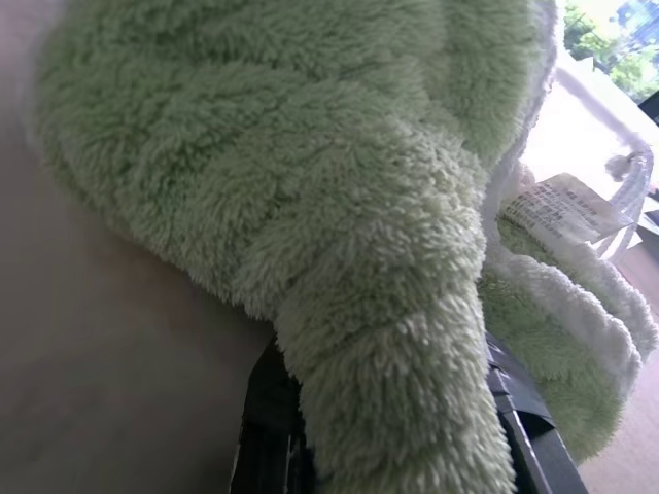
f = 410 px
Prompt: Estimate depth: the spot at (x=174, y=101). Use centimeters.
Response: Approx. 6.3 centimeters.

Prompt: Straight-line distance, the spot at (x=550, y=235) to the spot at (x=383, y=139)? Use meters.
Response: Approx. 0.082 meters.

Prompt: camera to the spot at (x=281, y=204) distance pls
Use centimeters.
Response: Approx. 6.0 centimeters.

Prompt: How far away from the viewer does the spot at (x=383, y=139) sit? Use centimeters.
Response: Approx. 5.9 centimeters.

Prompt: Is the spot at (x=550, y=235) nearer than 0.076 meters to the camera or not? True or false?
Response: False.

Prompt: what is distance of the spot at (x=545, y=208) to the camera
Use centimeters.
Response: Approx. 12.2 centimeters.

